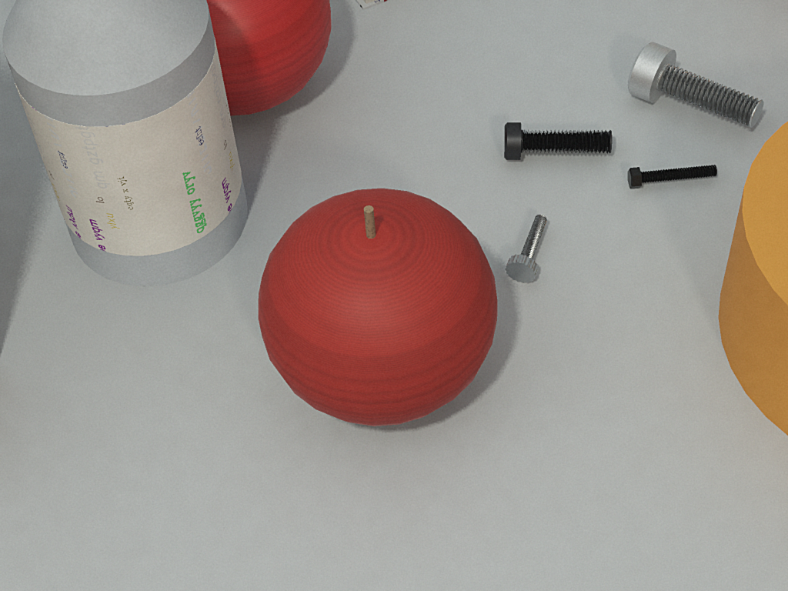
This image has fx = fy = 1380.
- direct distance the bolt near <553, 141>–the surface at <244, 279> (cm): 11.1
- farther one between the surface at <153, 124> and the bolt near <553, 141>: bolt near <553, 141>
- distance camera to the surface at <298, 254> (cm): 36.4
- the surface at <158, 225> camera range (cm): 41.2
- 3D dist the surface at <215, 71> to the surface at <125, 268> (cm): 7.1
- range to the surface at <125, 268> (cm): 42.7
- measured depth of the surface at <215, 71> (cm): 39.6
